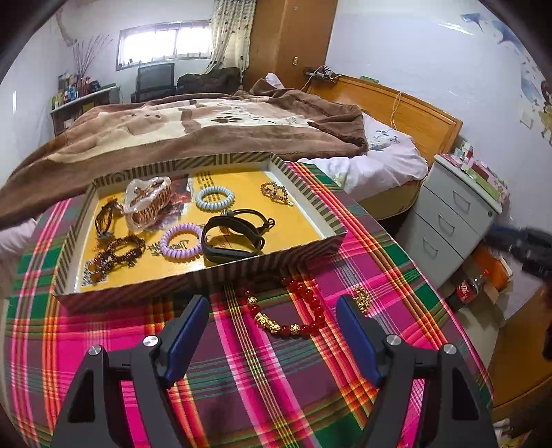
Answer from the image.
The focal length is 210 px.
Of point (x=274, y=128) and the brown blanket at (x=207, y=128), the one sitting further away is point (x=274, y=128).
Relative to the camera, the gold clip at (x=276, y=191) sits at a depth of 320 millimeters.
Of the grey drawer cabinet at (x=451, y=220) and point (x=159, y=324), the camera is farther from the grey drawer cabinet at (x=451, y=220).
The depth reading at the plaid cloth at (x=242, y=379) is 140 millimeters.
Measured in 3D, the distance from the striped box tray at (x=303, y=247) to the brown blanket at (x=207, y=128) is 659 millimeters.
